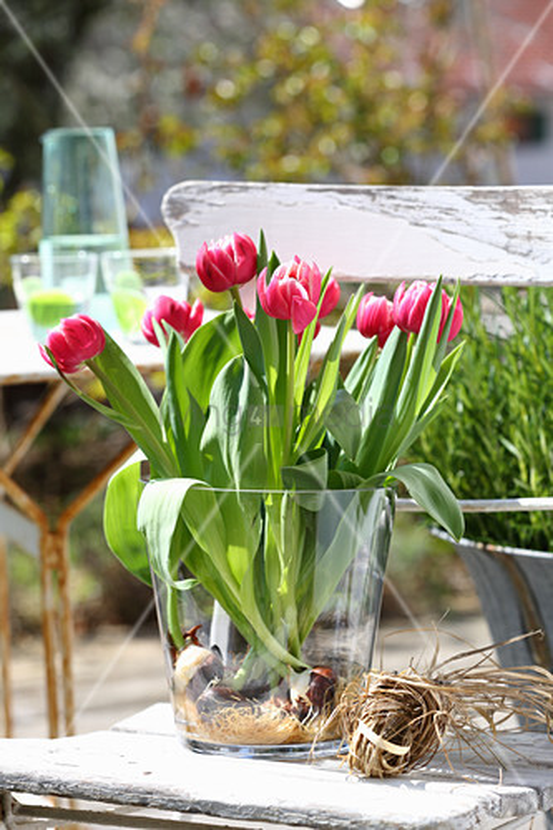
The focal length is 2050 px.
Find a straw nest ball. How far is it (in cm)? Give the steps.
Position in the image: (392, 722)
Opposite edges: (347, 757), (439, 689)
Span in pixels = √((439 - 347)² + (757 - 689)²) = 114 px
Real span ≈ 8.1 cm
Distance from the camera = focal length × real span / span in pixels = 2050 × 8.1 / 114 = 145.7 cm
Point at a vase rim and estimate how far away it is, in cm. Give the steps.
Position in the image: (288, 492)
Opposite edges: (141, 482), (394, 492)
Span in pixels = √((394 - 141)² + (492 - 482)²) = 253 px
Real span ≈ 18.7 cm
Distance from the camera = focal length × real span / span in pixels = 2050 × 18.7 / 253 = 151.5 cm
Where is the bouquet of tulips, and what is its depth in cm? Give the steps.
Position in the image: (264, 434)
Opposite edges: (171, 636), (361, 288)
Span in pixels = √((361 - 171)² + (636 - 288)²) = 396 px
Real span ≈ 29.0 cm
Distance from the camera = focal length × real span / span in pixels = 2050 × 29.0 / 396 = 150.1 cm
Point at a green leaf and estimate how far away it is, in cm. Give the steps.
Position in the image: (326, 382)
Opposite edges: (303, 454), (361, 286)
Span in pixels = √((361 - 303)² + (454 - 286)²) = 178 px
Real span ≈ 13.0 cm
Distance from the camera = focal length × real span / span in pixels = 2050 × 13.0 / 178 = 149.7 cm
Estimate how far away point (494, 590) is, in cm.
189.0
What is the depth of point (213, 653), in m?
1.502
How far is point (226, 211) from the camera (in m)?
1.875
